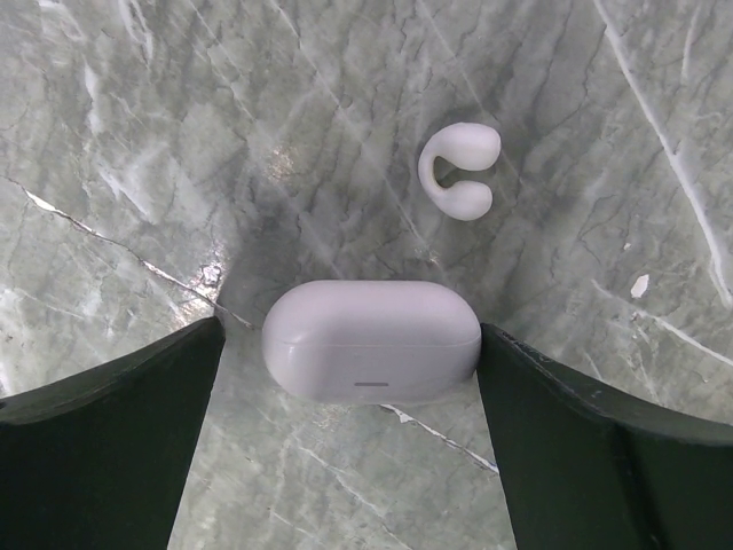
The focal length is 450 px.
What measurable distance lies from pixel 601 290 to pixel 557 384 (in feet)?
0.230

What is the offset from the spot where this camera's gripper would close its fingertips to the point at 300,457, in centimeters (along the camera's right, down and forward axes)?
(-1.9, 5.0, 2.0)

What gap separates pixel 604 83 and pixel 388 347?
0.099 meters

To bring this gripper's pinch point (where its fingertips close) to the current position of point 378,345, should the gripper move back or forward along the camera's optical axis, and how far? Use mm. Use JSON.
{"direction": "back", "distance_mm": 20}

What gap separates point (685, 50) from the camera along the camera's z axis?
0.417ft

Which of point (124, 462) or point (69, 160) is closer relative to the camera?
point (124, 462)

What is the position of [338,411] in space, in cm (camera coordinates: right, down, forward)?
(-1.0, 4.9, 16.3)

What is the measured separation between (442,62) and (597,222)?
0.070 metres

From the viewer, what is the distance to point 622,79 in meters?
0.129

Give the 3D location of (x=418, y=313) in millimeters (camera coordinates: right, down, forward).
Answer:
(15, 10, 130)

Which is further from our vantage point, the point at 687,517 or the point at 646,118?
the point at 646,118

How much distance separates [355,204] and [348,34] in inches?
1.89

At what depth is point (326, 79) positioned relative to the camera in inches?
5.09

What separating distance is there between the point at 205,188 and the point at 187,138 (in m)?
0.016

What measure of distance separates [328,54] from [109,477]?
117mm

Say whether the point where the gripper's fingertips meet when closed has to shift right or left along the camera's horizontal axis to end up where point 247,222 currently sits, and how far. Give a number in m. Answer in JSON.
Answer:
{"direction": "left", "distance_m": 0.031}

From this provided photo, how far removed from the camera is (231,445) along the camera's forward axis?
16.8 centimetres

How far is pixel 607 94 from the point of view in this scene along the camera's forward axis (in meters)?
0.131

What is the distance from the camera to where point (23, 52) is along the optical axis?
127mm

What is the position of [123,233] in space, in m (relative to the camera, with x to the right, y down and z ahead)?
(-0.078, -0.014, 0.143)

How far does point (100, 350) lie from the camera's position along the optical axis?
15.5cm

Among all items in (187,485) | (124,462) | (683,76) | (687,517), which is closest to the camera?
(687,517)

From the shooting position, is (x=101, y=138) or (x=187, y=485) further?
(x=187, y=485)

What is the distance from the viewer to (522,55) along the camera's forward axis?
12.7 centimetres

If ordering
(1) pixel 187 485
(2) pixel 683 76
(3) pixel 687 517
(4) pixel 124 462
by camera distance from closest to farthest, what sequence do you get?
(3) pixel 687 517, (4) pixel 124 462, (2) pixel 683 76, (1) pixel 187 485

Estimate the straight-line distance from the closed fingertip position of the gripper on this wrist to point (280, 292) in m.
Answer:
0.026

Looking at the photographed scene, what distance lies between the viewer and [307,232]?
0.143m
